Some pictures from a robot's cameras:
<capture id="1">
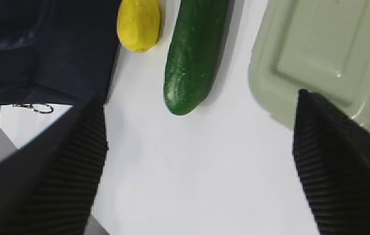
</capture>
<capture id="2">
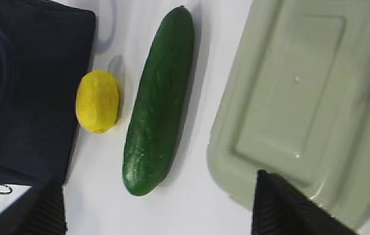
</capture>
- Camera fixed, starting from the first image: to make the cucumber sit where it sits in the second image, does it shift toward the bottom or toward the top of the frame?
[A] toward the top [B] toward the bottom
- B
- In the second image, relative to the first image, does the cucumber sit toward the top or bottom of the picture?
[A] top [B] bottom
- B
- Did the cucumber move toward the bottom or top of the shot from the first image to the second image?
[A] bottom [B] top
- A
